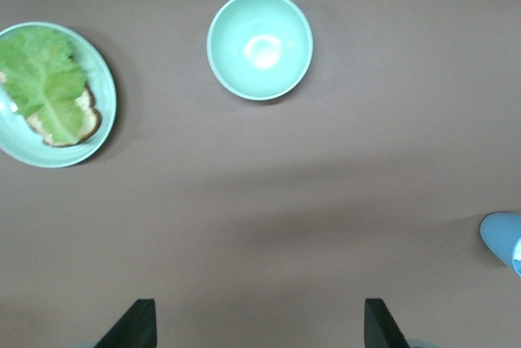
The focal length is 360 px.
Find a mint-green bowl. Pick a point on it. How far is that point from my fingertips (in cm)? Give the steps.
Where the fingertips would meet: pixel (261, 306), depth ≈ 16.4 cm
Mint-green bowl: pixel (259, 36), depth ≈ 48.8 cm
Forward = object depth - fingertip depth = 48.8 - 16.4 = 32.4 cm
Right of the fingertips ≈ -2.3 cm
Down from the fingertips ≈ -25.0 cm
Total distance = √(forward² + right² + down²) = √(32.4² + (-2.3)² + (-25.0)²) = 41.0 cm
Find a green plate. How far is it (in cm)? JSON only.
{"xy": [9, 131], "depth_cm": 50.9}
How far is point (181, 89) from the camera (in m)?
0.51
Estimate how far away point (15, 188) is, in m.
0.54
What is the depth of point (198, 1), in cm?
49.2
